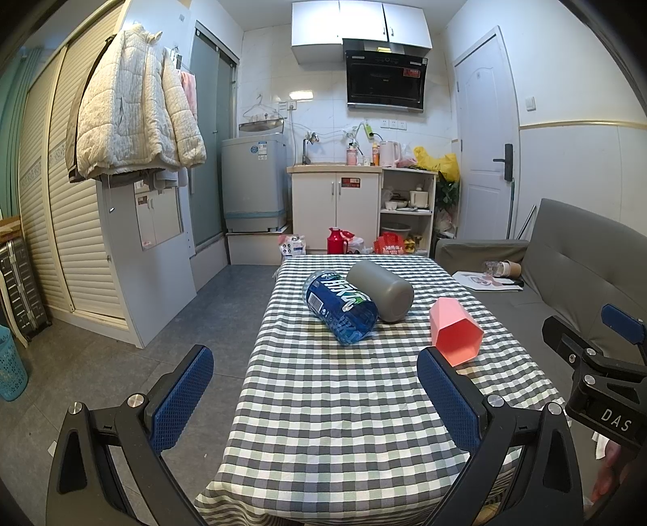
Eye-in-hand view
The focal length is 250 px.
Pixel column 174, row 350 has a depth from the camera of 3.4ft.
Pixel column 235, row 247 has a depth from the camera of 6.8ft.
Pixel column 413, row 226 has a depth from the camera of 6.9ft.
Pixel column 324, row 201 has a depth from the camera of 6.3ft.
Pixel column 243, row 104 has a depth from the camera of 6.5ft.
